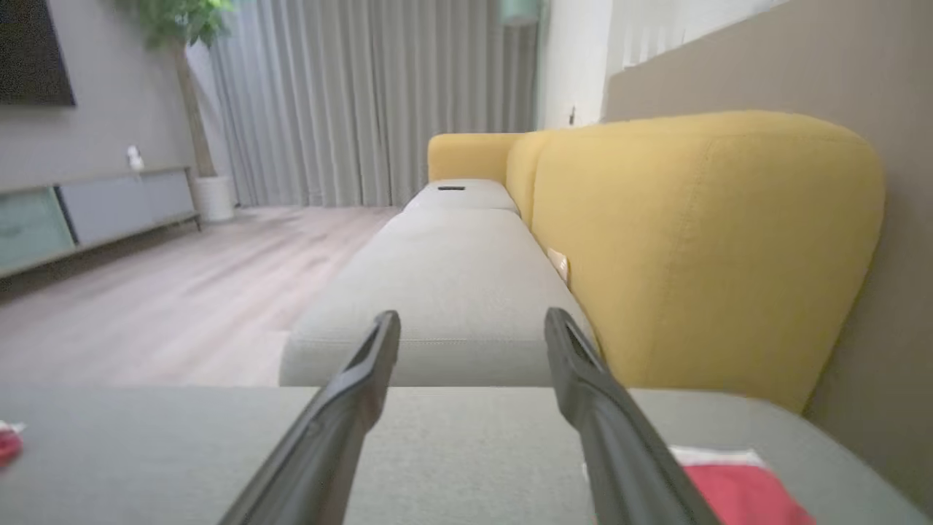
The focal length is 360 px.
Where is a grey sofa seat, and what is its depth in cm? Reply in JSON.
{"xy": [452, 267], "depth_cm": 82.2}
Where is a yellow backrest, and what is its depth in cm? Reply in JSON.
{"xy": [708, 212], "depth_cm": 44.8}
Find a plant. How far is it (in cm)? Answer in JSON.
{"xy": [179, 22], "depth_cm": 254.3}
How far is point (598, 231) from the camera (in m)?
0.71
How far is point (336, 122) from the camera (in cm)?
346.1
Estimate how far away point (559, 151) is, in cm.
114.2
